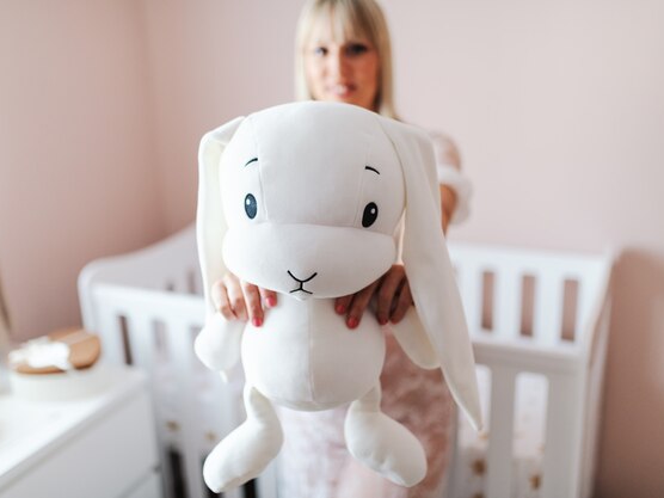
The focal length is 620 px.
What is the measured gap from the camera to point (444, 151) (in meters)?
1.08

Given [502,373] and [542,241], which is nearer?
[502,373]

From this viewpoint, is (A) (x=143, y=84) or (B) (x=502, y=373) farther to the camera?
(A) (x=143, y=84)

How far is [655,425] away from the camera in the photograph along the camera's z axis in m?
1.64

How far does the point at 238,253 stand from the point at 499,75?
3.79 ft

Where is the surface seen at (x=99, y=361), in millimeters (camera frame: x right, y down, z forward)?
(-480, 232, 1273)

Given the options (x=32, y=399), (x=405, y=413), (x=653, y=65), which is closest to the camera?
(x=405, y=413)

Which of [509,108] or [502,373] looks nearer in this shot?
[502,373]

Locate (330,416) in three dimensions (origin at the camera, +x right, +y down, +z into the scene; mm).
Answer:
(-3, 246, 910)

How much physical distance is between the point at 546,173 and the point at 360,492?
3.43 feet

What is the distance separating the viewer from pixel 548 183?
1.61m

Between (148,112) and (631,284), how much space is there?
1.48 meters

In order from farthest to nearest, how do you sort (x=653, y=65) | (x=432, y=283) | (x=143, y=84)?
1. (x=143, y=84)
2. (x=653, y=65)
3. (x=432, y=283)

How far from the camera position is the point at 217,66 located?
186cm

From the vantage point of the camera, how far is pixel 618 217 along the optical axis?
5.11 feet

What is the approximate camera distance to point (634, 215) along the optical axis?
1.54m

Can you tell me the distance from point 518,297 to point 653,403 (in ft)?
1.43

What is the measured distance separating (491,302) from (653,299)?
408mm

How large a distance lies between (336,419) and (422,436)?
0.43 feet

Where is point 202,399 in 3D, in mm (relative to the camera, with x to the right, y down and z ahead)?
(-289, 336, 1376)

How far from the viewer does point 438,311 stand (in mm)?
731

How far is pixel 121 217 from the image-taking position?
185cm

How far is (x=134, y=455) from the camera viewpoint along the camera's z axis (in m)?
1.29
